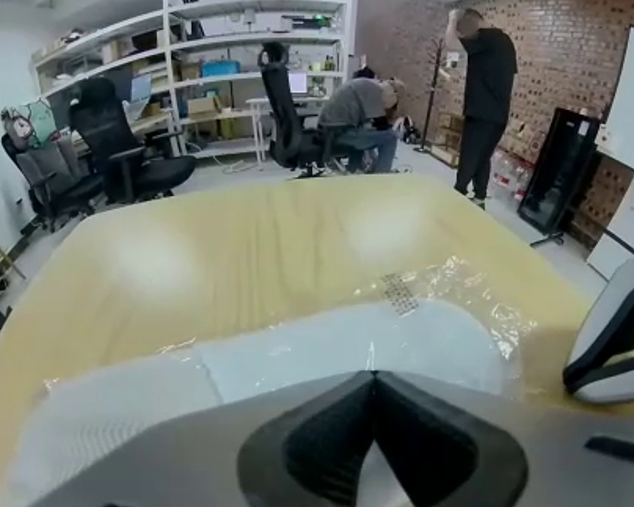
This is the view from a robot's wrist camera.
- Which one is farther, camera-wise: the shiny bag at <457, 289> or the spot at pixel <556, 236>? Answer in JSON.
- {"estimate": "spot at pixel <556, 236>"}
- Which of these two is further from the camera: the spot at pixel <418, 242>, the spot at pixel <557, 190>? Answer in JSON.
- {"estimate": "spot at pixel <557, 190>"}
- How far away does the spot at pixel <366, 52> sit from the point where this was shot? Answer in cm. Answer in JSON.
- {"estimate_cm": 565.4}
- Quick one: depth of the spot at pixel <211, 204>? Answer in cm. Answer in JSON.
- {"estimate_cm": 31.5}
